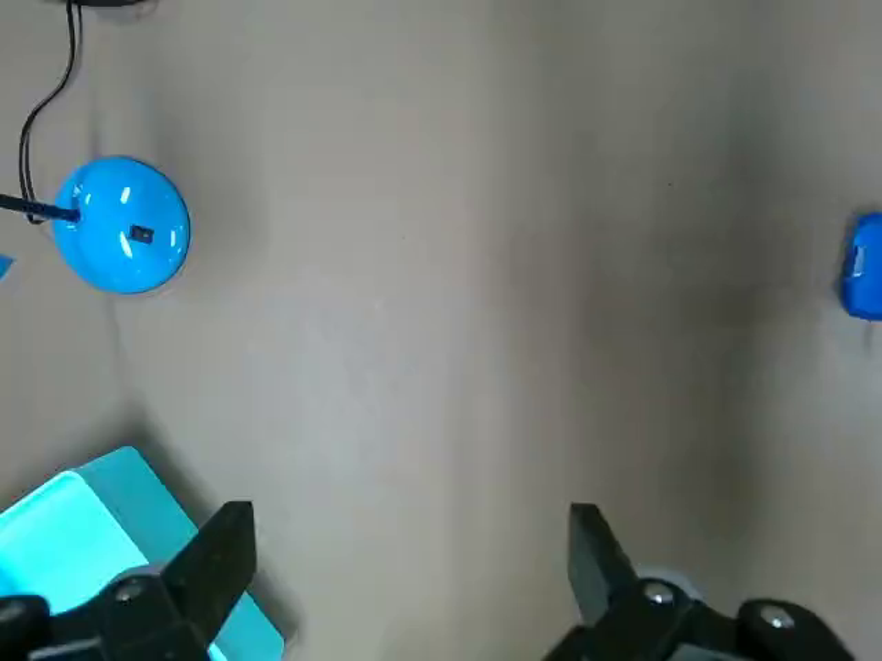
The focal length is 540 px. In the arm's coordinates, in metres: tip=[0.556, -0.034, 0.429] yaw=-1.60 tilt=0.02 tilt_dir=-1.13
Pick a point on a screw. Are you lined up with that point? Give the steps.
Screw: pixel (773, 613)
Where the gripper would land: (433, 338)
Error right in the image ≈ 0.064 m
Error up in the image ≈ 0.011 m (as if seen from straight overhead; perspective puts the point's pixel below the landing spot)
Image right, in the arm's axes = (cos(yaw), sin(yaw)) = (cos(-1.60), sin(-1.60)) = (-0.029, -1.000)
Image up, in the arm's axes = (-sin(yaw), cos(yaw)) = (1.000, -0.029)
Move = error right × image right + error up × image up = 0.064 × (-0.029, -1.000) + 0.011 × (1.000, -0.029) = (0.009, -0.064) m
Goal = tip + move = (0.556, -0.034) + (0.009, -0.064) = (0.565, -0.098) m
Length of the move = √(0.009² + (-0.064)²) = 0.065 m
Lined up (within 0.02 m)? 0.065 ≥ 0.02, so no
